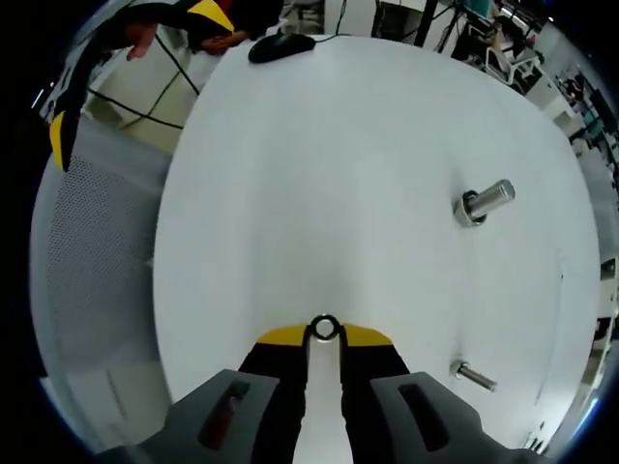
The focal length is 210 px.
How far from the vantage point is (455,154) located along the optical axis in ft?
0.61

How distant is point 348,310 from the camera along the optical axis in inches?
6.10

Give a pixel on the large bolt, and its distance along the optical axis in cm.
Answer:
(481,203), 13.5 cm

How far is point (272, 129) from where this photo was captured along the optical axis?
0.634 feet

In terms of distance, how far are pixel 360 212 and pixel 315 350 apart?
0.12 m

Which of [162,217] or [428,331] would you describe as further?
[162,217]

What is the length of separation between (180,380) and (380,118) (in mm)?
360

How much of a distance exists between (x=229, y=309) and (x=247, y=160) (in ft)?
0.46

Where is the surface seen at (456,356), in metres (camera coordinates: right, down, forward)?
(0.136, 0.117, 0.140)

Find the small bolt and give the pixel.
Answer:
(474,375)

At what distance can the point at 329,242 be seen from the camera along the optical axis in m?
0.17

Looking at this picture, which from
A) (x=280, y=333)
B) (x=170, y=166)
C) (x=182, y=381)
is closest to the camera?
(x=280, y=333)

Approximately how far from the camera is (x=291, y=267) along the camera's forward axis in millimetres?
163

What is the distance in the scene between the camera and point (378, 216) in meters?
0.17

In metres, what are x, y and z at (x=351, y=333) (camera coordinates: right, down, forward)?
(0.017, 0.048, 0.093)

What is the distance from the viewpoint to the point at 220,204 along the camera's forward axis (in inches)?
6.94

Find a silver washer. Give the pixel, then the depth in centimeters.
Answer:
(326, 330), 12.4 centimeters

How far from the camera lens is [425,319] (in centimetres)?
15.1

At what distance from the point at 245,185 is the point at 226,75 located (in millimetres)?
223

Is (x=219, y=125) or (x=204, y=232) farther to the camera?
(x=219, y=125)
